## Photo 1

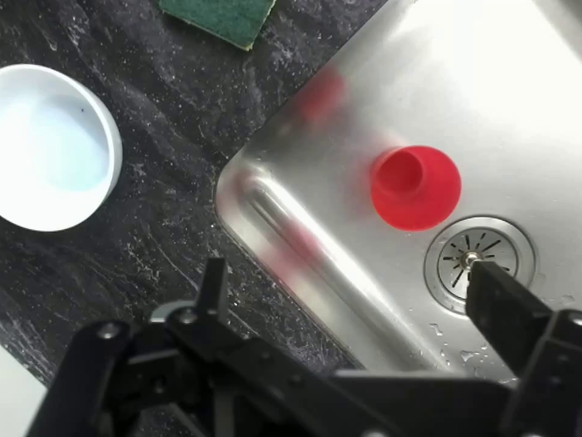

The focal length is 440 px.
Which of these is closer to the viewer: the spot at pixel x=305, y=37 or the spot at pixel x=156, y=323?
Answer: the spot at pixel x=156, y=323
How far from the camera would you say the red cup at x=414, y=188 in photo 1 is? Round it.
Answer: 19 in
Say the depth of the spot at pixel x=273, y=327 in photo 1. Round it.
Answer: 15 in
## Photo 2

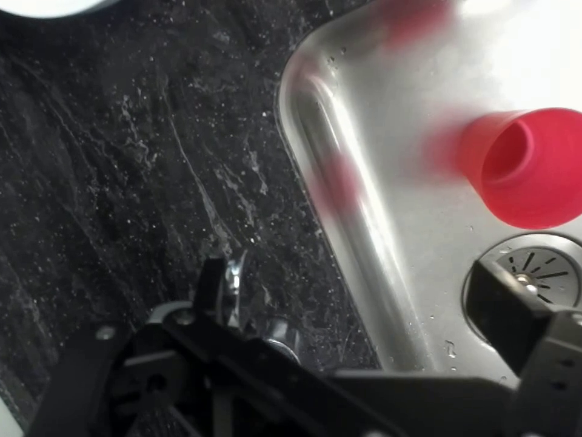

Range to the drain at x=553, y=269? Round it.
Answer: 16 in
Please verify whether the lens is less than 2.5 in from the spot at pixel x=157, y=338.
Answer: no
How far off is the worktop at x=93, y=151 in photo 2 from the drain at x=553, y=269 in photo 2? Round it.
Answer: 15 in
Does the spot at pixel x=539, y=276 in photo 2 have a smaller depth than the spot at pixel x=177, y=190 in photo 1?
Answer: no
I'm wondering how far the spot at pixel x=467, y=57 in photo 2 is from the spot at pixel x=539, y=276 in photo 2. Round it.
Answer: 8 in
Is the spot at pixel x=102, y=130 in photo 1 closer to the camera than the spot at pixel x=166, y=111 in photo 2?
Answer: no
